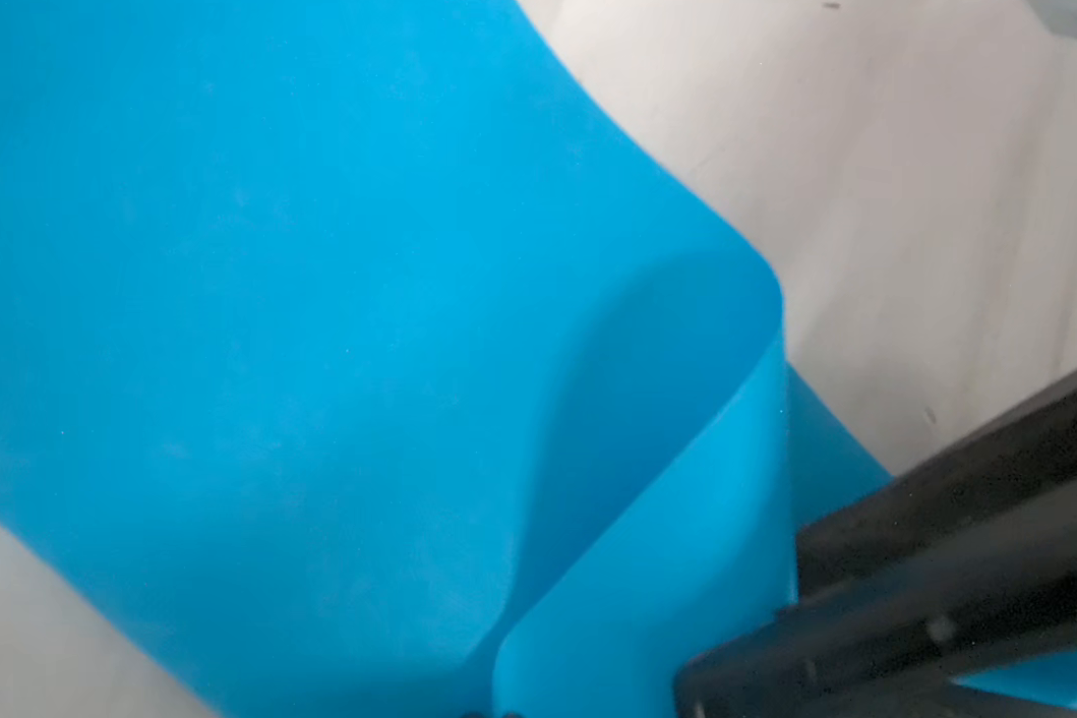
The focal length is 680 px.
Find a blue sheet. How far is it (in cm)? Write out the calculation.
Position in the image: (192, 210)
Edges: (212, 703), (672, 180)
Apparent size = sqrt((672 - 212)^2 + (703 - 180)^2) = 697 px
Physical size: about 9.9 cm
Distance from the camera = focal length * physical size / apparent size = 680 * 9.9 / 697 = 9.7 cm
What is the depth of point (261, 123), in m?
0.095
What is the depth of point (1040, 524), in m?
0.069
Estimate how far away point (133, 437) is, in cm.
8.7
